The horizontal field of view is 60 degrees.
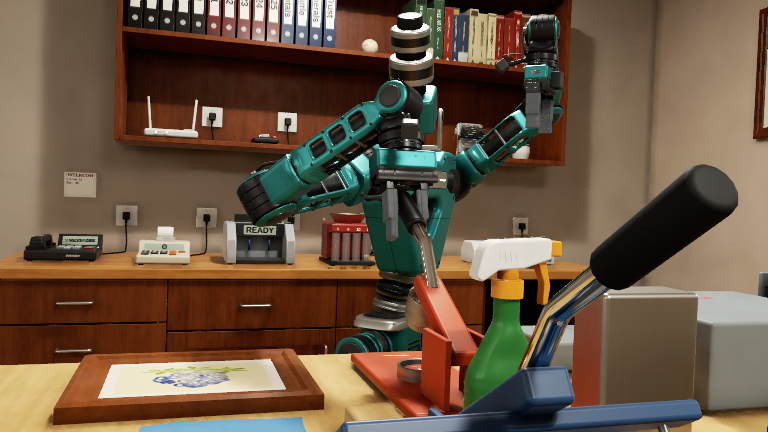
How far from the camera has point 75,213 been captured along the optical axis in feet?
8.83

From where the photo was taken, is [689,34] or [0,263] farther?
[689,34]

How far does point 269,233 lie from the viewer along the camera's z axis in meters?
2.49

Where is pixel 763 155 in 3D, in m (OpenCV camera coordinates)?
(1.610, -0.257, 2.810)

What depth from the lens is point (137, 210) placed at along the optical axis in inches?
108.33

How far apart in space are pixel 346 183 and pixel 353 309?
1.19 metres

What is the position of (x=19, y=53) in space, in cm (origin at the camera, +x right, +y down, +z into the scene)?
(-143.8, -64.1, 261.3)

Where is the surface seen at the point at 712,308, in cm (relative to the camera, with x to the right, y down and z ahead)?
(50.6, 14.2, 101.9)

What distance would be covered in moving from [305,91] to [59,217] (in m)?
1.14

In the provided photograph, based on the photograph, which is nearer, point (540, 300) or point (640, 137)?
point (540, 300)

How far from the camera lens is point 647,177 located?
3.49 m

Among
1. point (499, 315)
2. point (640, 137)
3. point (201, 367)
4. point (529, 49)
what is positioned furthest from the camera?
point (640, 137)

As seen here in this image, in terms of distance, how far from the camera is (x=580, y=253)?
3388 mm

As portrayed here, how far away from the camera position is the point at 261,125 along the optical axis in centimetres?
288.7

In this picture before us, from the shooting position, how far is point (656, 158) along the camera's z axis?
344.4cm

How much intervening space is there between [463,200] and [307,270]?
1104mm

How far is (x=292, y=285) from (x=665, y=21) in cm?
241.7

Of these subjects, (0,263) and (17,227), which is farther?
(17,227)

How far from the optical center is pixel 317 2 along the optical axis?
2.67 m

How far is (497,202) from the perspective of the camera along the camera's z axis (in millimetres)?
3241

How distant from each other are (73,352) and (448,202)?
1.32 metres

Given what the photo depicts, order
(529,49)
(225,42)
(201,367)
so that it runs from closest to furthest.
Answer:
(201,367)
(529,49)
(225,42)

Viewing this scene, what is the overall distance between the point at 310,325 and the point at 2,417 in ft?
5.37
